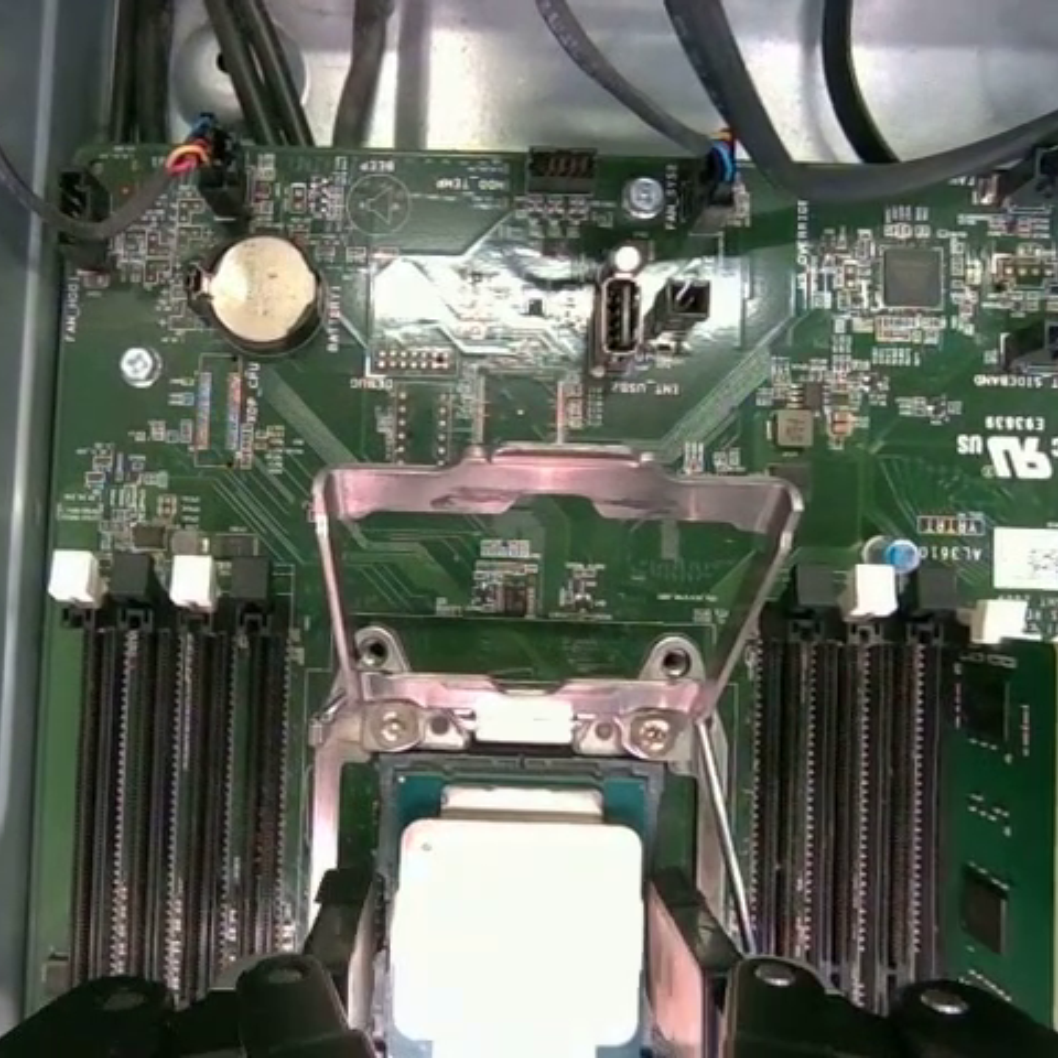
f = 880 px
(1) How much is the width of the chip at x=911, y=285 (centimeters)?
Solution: 1
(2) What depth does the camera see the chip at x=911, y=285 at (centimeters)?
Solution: 16
